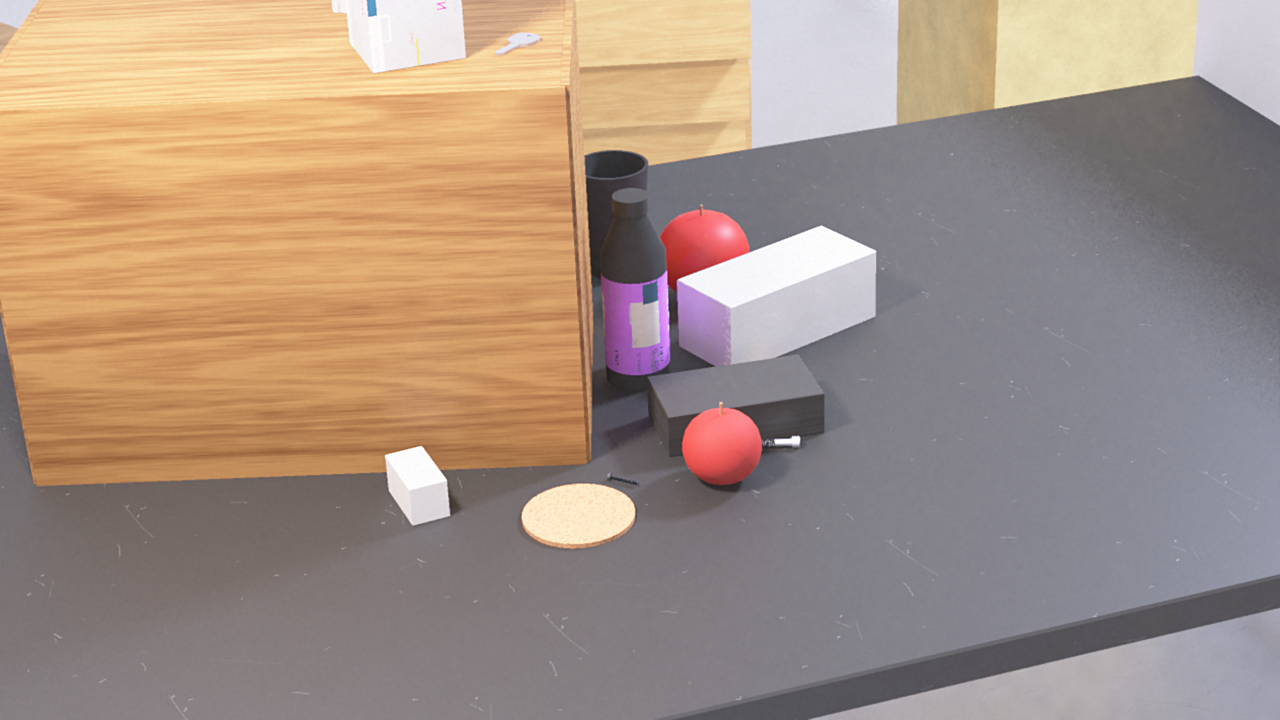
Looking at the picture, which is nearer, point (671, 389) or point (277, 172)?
point (277, 172)

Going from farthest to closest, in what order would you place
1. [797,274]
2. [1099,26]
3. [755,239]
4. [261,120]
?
[1099,26] → [755,239] → [797,274] → [261,120]

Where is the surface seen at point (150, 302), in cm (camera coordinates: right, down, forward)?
(-37.2, -4.4, 168.3)

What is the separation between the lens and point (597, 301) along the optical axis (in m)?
2.010

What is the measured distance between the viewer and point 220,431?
173.6cm

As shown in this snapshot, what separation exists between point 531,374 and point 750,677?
0.340 meters

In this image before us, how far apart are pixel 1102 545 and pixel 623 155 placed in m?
0.641

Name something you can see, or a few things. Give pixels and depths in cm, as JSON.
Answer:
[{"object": "block", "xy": [417, 486], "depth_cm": 166.9}, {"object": "coaster", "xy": [578, 516], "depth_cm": 167.7}]

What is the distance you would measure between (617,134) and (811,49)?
4.033 ft

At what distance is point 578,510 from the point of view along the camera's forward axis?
1.685 metres

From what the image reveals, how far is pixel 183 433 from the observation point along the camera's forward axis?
1737mm

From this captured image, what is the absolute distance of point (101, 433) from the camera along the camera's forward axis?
1.736 meters

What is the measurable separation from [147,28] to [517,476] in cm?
46.1

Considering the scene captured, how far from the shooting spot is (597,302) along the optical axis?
200.8 cm

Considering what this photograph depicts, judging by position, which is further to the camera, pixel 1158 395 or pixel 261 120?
pixel 1158 395

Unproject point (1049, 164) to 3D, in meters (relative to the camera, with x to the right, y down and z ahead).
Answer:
(0.415, -0.198, 2.247)

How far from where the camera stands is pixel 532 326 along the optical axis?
1.697 metres

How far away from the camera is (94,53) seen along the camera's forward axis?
5.614 ft
